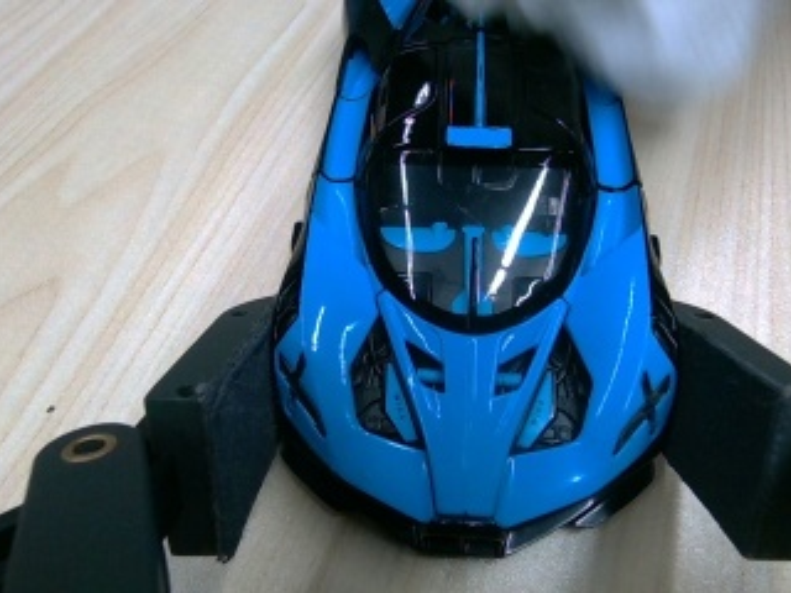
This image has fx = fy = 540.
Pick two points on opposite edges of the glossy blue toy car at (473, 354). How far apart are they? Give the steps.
True size: about 9.0 cm
Opposite edges: (428, 550), (547, 40)
Size in pixels = sqrt((547 - 428)^2 + (550 - 40)^2) = 524 px
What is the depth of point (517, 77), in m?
0.094
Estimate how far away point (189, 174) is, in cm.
13.7
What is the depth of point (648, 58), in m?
0.096
